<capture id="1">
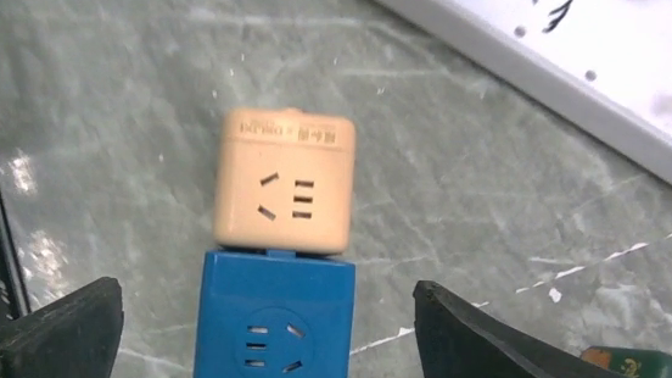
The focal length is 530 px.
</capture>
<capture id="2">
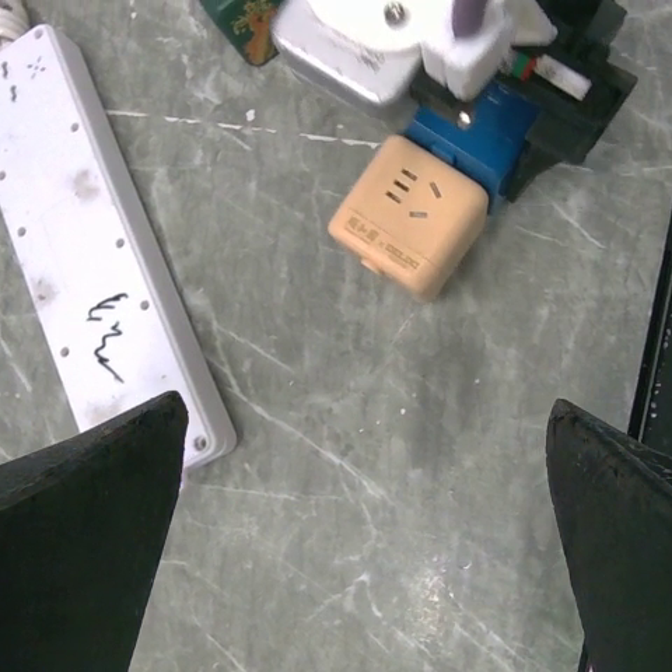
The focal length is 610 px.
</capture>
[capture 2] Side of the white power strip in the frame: left.
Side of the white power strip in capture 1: right.
